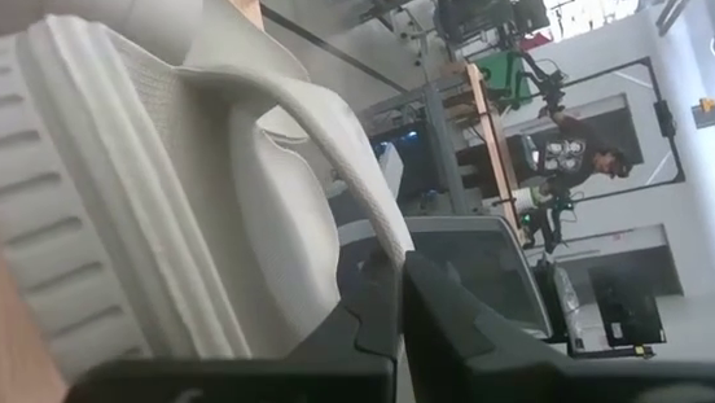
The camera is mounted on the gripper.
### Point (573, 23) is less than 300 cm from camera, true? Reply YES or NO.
NO

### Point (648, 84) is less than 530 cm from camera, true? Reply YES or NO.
YES

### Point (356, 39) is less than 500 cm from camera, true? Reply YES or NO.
YES

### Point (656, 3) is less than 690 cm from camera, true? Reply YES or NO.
YES

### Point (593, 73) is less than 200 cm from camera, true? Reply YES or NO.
NO

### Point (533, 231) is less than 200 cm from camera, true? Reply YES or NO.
NO

